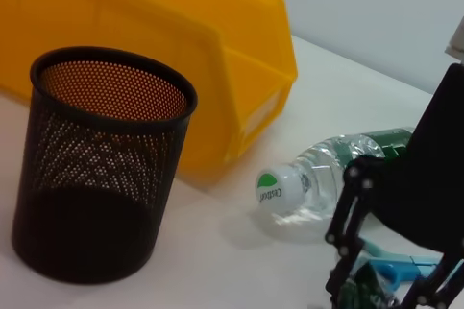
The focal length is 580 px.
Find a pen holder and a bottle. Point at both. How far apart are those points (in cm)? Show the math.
Pen holder: pixel (96, 169), depth ≈ 28.8 cm
Bottle: pixel (327, 169), depth ≈ 41.4 cm
Offset across the image ≈ 11.9 cm
Depth offset = 41.4 − 28.8 = 12.6 cm
Total distance = √(offset across the image² + depth offset²) = √(11.9² + 12.6²) = 17.3 cm
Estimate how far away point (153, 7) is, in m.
0.384
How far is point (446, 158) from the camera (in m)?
0.274
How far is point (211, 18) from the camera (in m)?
0.511
